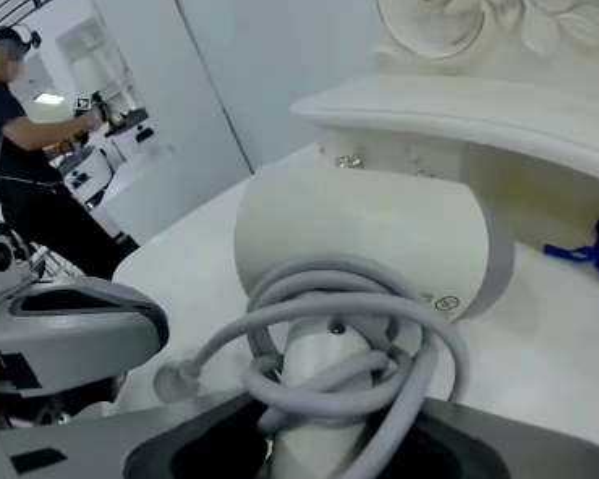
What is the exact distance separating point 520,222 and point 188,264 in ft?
1.03

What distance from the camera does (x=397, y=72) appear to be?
239 mm

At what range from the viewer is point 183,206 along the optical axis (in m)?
1.03

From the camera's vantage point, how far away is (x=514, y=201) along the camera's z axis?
0.467ft

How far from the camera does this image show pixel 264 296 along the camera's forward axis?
91 mm

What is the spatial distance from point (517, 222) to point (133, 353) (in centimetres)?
25.3

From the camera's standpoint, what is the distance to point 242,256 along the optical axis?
0.10 metres

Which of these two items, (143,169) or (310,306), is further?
(143,169)

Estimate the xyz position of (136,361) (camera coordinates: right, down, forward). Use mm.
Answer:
(-74, 52, 91)

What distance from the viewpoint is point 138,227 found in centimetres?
94.6

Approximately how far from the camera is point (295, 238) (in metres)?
0.09

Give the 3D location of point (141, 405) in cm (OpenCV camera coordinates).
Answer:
(-12.7, 12.5, 14.8)

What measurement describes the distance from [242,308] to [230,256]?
0.07m

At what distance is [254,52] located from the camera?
0.50 meters

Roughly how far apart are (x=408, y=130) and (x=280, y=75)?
1.479 feet

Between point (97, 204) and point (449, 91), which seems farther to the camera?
point (97, 204)

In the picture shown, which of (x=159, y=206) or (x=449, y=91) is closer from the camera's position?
(x=449, y=91)
